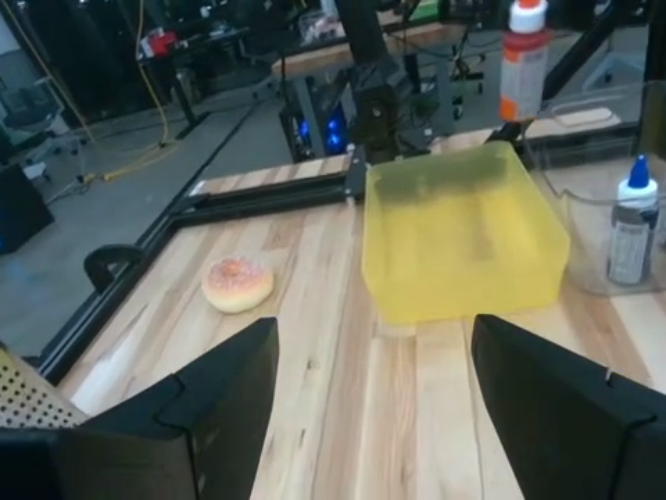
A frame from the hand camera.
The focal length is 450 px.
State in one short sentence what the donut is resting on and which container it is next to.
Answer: The donut is on the wooden tabletop, to the left of the yellow bin.
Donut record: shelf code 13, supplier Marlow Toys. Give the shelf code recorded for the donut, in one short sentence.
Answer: The donut's shelf code is 13.
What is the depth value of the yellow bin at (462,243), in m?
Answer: 0.53
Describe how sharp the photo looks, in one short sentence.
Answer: The photo is slightly soft and blurry.
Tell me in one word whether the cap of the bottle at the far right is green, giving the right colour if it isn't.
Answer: Blue
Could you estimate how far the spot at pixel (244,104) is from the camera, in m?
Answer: 4.73
